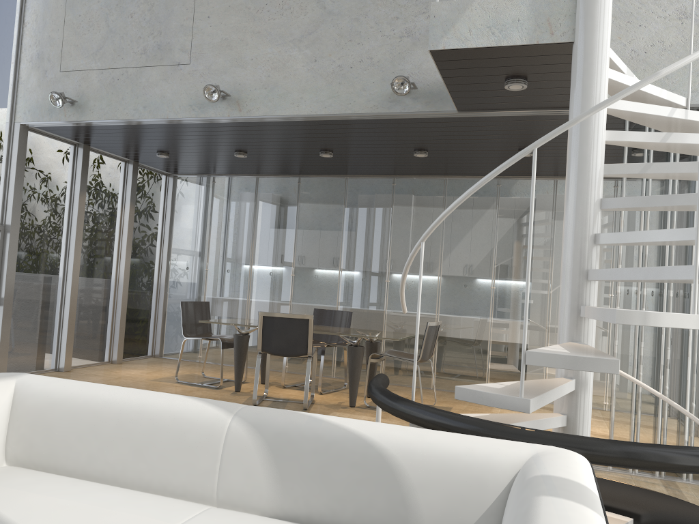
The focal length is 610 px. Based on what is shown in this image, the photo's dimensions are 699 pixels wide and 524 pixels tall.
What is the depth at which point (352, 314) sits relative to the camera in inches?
314

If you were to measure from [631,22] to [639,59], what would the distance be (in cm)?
30

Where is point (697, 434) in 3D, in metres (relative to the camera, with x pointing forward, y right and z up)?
(4.54, 2.62, -1.30)

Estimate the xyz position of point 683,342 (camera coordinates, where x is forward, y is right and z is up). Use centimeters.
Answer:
(445, 246, -59)

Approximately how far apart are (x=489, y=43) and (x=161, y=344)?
684 cm

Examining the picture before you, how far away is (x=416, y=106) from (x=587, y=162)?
198 cm

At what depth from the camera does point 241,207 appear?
857 cm

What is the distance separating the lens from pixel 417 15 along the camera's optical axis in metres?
5.05

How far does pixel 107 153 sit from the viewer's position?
769 cm

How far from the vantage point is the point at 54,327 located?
7.06 metres

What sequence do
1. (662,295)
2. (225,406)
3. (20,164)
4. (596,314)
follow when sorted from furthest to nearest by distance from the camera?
(20,164) → (662,295) → (596,314) → (225,406)

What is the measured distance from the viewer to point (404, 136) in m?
5.83

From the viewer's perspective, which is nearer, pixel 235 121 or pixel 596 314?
pixel 596 314

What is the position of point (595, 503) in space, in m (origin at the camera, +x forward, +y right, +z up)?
(1.58, 0.64, -0.63)

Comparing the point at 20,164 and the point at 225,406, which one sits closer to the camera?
the point at 225,406

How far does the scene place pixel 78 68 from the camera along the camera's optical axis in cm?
612

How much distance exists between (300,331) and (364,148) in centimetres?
206

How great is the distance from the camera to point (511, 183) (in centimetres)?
741

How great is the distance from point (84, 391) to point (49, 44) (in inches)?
198

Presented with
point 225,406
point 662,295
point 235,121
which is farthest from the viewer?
point 235,121

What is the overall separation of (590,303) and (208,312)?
5103mm

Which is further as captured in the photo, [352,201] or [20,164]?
[352,201]

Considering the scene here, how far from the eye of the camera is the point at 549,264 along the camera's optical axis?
7.26 metres
